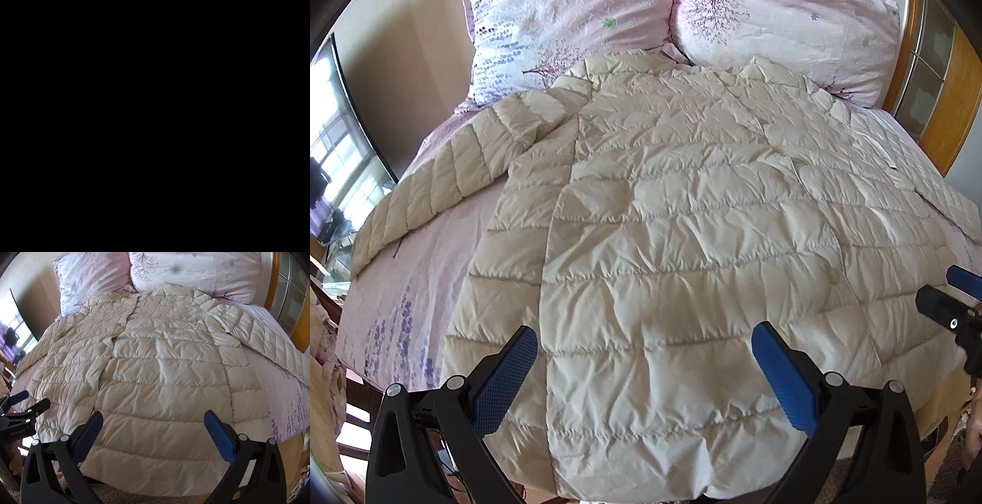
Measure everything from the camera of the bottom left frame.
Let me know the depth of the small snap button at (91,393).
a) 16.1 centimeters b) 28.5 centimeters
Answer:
a) 16.1 centimeters
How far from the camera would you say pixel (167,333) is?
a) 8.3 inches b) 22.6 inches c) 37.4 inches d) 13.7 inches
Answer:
a) 8.3 inches
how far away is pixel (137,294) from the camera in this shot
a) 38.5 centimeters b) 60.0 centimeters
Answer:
a) 38.5 centimeters
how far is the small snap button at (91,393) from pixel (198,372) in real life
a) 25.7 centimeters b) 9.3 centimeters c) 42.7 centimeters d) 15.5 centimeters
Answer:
d) 15.5 centimeters
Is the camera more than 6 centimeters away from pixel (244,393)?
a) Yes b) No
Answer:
a) Yes
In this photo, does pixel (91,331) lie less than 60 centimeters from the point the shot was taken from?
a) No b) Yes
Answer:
b) Yes
